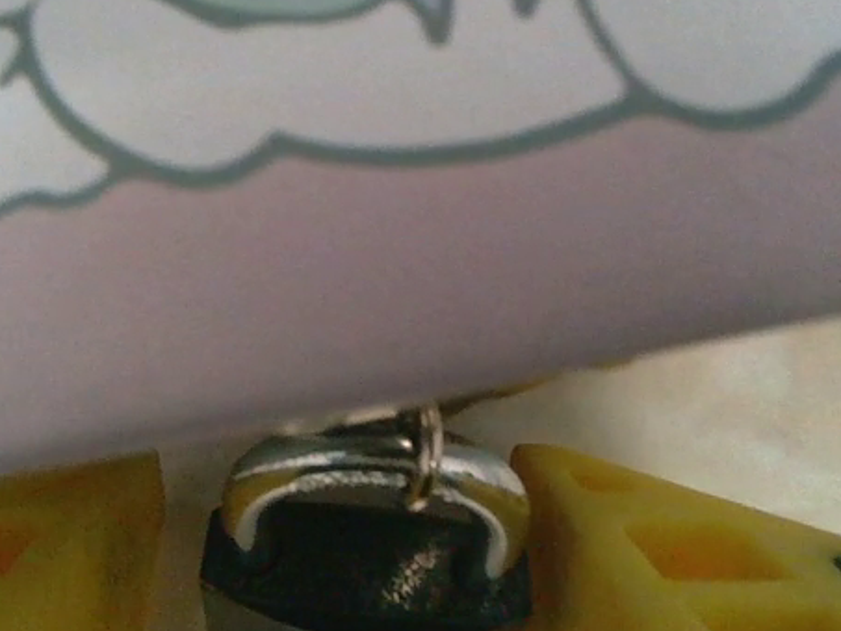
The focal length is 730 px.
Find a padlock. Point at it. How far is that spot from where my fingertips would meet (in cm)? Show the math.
Where the fingertips would meet: at (333, 478), depth ≈ 9.4 cm
Padlock: at (349, 540), depth ≈ 6.5 cm
Forward = object depth - fingertip depth = 6.5 - 9.4 = -2.9 cm
Right of the fingertips ≈ 0.1 cm
Down from the fingertips ≈ -0.5 cm
Straight-line distance = √(forward² + right² + down²) = √((-2.9)² + 0.1² + (-0.5)²) = 2.9 cm
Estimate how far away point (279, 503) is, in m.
0.066
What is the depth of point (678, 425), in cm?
9.7
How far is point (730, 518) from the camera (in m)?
0.071
